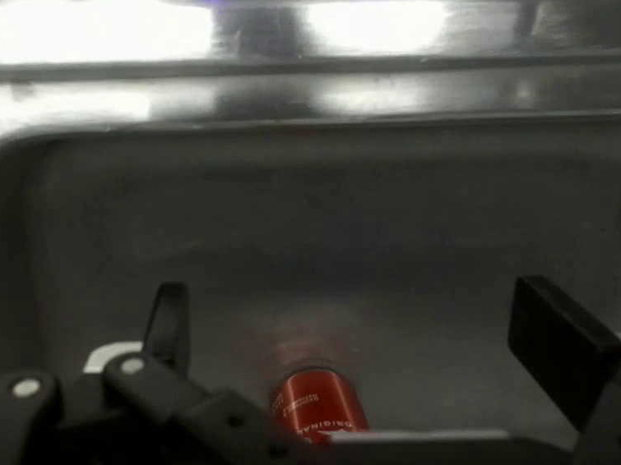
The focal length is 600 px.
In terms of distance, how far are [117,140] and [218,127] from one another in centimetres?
13.0

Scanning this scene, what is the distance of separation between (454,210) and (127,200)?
0.18 metres

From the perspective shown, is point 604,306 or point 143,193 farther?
point 604,306

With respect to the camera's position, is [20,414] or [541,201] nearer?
[20,414]

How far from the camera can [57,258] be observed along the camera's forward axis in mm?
303

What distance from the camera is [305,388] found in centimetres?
35.6

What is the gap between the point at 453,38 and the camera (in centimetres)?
18.4

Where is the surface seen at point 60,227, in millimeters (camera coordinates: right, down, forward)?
(-130, -2, 300)

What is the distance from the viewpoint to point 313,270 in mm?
349

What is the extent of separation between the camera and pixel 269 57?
0.581 ft

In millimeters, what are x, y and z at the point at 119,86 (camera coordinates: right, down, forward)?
(-58, -44, 176)

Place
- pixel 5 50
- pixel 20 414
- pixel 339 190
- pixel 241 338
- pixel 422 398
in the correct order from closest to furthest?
pixel 20 414 → pixel 5 50 → pixel 339 190 → pixel 241 338 → pixel 422 398

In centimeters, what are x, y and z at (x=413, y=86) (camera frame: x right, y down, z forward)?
(3.1, -4.5, 19.0)

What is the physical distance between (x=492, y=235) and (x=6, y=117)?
270mm

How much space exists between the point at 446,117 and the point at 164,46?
3.59 inches

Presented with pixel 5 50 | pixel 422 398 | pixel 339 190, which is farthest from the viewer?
pixel 422 398

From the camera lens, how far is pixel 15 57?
167 mm

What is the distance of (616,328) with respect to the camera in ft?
1.24

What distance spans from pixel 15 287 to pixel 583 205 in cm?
30.6

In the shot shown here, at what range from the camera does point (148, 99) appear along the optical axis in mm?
180

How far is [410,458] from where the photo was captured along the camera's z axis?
0.09 metres

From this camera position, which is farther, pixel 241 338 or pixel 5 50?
pixel 241 338

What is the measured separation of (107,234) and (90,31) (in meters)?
0.17
